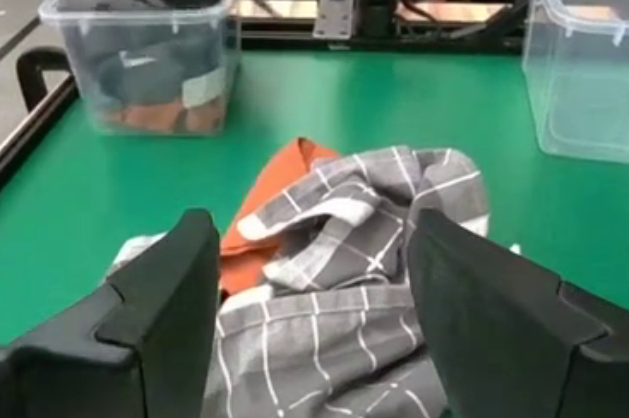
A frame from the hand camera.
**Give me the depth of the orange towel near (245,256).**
The orange towel near (245,256) appears at a camera distance of 41.0 cm.

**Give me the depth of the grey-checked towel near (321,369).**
The grey-checked towel near (321,369) appears at a camera distance of 28.0 cm.

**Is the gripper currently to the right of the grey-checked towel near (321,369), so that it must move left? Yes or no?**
No

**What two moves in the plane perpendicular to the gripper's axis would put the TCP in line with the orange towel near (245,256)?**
The sideways and vertical offset from the gripper's axis to the orange towel near (245,256) is 2.2 cm left and 16.3 cm down.

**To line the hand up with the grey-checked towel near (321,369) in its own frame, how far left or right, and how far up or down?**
The sideways and vertical offset from the gripper's axis to the grey-checked towel near (321,369) is 2.0 cm right and 14.8 cm down.

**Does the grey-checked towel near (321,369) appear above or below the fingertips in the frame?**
In the frame, the grey-checked towel near (321,369) is below the fingertips.

